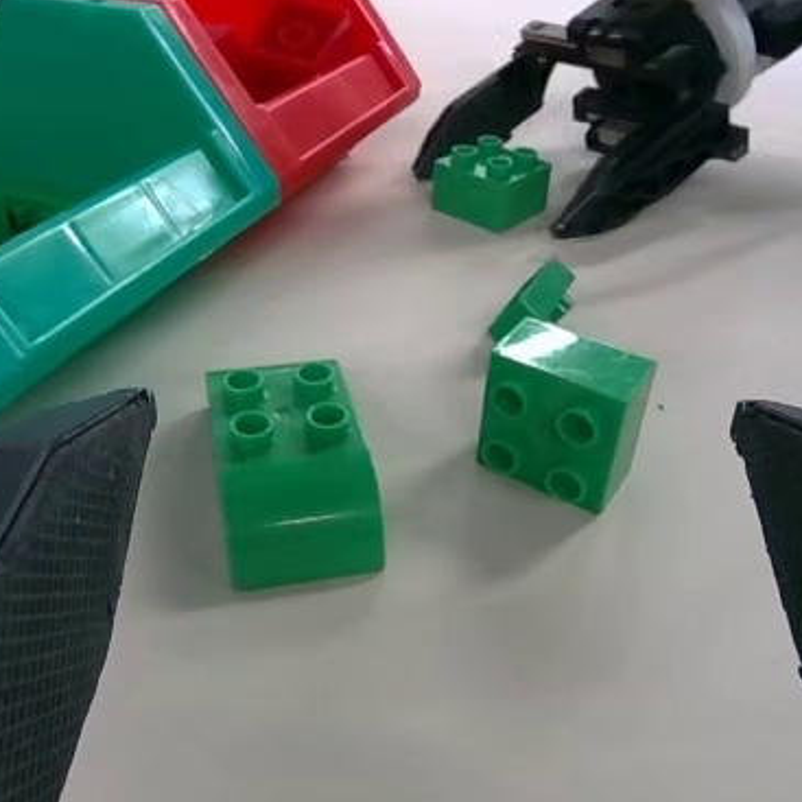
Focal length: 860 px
- the small green block at (x=490, y=186) distance to camera (cm): 30.2
- the small green block at (x=490, y=186) width estimate (cm): 4.3
